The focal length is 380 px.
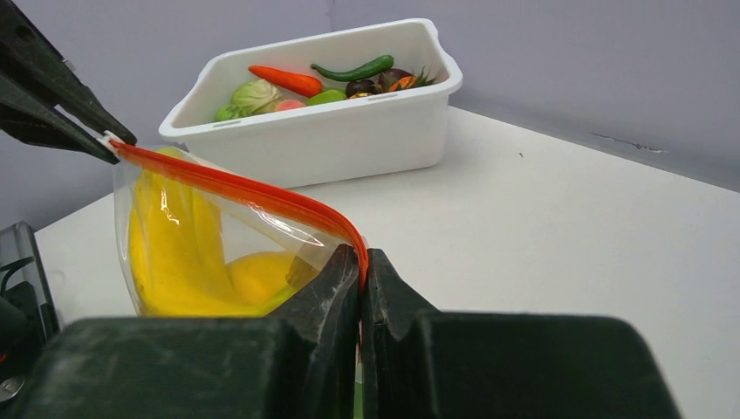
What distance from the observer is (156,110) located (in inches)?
28.42

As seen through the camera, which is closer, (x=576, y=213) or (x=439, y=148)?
(x=576, y=213)

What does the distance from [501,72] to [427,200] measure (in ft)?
1.015

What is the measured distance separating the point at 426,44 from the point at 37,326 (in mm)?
697

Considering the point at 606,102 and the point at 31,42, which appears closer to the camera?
the point at 31,42

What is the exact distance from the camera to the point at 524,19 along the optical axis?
595 millimetres

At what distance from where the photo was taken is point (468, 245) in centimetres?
46.5

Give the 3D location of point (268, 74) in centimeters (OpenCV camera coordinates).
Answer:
(-19.1, -25.7, 72.5)

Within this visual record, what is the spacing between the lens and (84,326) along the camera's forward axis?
0.110 ft

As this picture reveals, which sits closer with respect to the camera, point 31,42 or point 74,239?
point 31,42

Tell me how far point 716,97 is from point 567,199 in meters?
0.214

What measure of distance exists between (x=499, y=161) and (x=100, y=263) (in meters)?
0.618

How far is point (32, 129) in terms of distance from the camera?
249mm

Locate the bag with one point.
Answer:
[209,253]

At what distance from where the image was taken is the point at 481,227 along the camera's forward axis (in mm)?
484

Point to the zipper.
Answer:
(244, 188)

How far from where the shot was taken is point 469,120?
67.5cm

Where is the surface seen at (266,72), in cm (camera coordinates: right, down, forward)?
(-19.4, -26.0, 72.4)

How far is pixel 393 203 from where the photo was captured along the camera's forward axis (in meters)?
0.543
